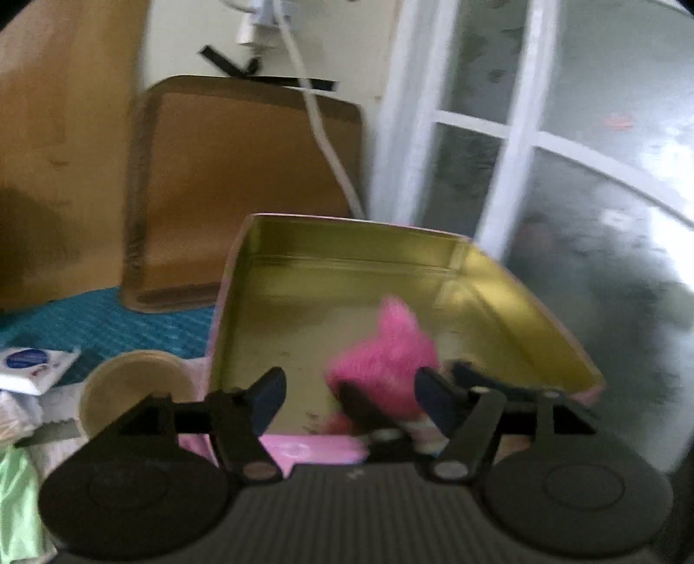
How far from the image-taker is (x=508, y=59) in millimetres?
297

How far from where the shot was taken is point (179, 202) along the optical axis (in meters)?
0.35

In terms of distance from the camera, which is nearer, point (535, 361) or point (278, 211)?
point (535, 361)

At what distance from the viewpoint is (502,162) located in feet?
1.06

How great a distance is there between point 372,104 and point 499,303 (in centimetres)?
36.1

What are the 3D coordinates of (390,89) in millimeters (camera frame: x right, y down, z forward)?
(56, -326, 431)

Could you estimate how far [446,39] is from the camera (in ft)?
1.18

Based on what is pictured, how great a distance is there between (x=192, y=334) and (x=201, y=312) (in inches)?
1.46

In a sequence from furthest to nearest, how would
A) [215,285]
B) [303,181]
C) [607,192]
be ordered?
[303,181] > [215,285] > [607,192]

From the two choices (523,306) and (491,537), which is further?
(523,306)

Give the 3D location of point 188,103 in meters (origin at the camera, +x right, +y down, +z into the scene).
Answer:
(-0.197, -0.228, 0.292)

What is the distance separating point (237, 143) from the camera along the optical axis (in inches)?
13.76

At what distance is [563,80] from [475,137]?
6.45 inches

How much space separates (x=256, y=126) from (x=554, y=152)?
13.98 inches

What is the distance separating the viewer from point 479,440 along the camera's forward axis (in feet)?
0.22

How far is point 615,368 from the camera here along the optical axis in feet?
0.86

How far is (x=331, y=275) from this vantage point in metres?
0.39

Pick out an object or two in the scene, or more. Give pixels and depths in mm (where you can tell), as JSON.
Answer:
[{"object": "tan lid", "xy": [130, 391], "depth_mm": 155}, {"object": "white cable", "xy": [321, 130]}, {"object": "pink knotted cloth", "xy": [386, 360]}, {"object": "green cloth", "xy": [18, 499]}, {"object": "pink tin", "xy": [347, 269], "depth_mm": 409}, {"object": "brown tray", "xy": [243, 182], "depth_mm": 380}]
